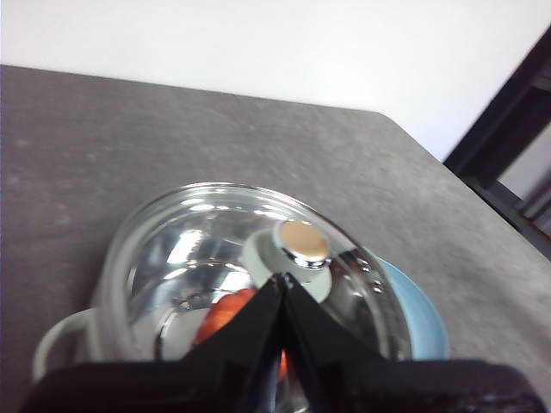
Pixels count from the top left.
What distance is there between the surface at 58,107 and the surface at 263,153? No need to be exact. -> 0.33 m.
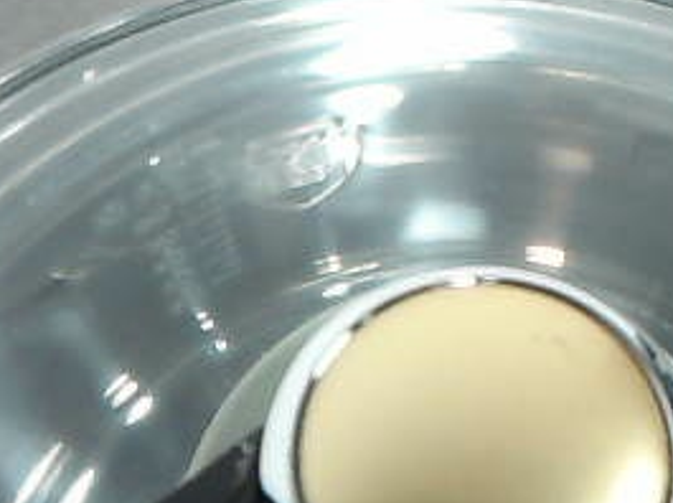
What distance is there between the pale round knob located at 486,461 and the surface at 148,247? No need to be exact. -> 0.12 m.
